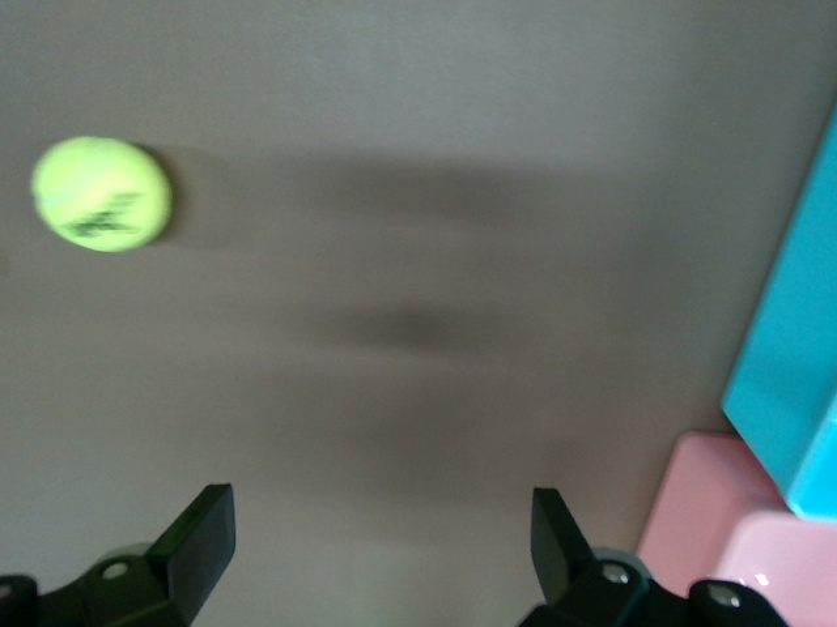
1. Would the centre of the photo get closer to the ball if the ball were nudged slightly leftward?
No.
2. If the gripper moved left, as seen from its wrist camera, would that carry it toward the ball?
Yes.
